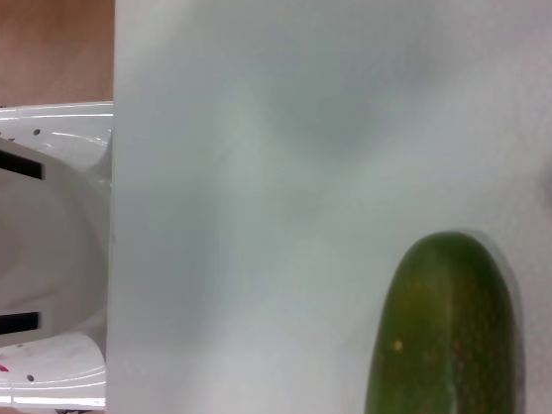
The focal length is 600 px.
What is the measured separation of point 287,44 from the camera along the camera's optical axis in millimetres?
231

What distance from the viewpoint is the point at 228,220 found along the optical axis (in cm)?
22.9

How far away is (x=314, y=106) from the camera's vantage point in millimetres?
227

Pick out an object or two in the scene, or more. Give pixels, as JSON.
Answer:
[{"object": "cucumber", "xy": [446, 353]}]

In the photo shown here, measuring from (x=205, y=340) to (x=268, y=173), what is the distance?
6.7 cm

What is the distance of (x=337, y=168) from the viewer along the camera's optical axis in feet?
0.736

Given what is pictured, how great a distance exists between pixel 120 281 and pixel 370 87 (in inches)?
4.77

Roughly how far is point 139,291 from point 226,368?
4.5cm

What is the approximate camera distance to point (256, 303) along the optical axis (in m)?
0.225

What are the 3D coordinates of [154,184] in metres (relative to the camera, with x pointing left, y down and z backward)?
(0.048, -0.009, -0.235)

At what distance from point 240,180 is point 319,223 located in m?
0.035

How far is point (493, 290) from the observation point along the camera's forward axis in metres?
0.197

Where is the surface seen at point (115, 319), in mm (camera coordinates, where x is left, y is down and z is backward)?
(62, 44, -233)

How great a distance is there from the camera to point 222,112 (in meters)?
0.233

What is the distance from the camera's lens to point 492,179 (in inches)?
8.48
